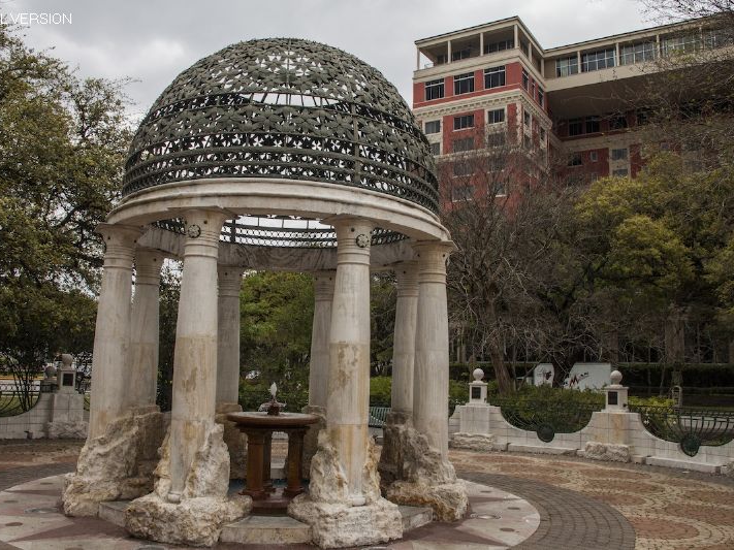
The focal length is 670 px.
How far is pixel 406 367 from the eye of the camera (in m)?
14.3

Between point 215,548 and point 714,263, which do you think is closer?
point 215,548

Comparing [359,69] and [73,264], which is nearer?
[359,69]

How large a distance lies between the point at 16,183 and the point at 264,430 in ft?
42.2

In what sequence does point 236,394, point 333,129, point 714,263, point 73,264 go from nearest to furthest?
point 333,129, point 236,394, point 73,264, point 714,263

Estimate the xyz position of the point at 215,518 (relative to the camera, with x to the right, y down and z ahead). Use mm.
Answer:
(-2187, 3511, 9661)

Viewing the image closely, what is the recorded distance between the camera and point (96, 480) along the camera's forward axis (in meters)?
11.5

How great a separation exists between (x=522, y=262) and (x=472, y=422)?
36.1 ft

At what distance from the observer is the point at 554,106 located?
70206 mm

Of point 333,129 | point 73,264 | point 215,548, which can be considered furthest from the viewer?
point 73,264

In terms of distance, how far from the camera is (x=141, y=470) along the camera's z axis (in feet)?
40.3

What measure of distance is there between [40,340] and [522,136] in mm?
24925

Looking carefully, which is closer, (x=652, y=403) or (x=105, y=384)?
(x=105, y=384)

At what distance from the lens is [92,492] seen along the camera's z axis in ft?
37.3

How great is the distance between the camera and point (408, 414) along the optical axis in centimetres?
1387

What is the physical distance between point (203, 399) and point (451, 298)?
21.6m

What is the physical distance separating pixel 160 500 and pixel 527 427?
16611 mm

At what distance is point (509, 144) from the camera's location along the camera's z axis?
32.1 m

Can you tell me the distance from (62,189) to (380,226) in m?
14.1

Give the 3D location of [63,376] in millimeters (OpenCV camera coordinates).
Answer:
(-10277, 3425, 22728)

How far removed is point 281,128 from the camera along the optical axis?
10883 millimetres

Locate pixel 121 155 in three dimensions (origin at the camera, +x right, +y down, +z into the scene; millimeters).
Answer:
(-8664, -4224, 23657)

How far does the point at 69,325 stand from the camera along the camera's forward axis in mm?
22273
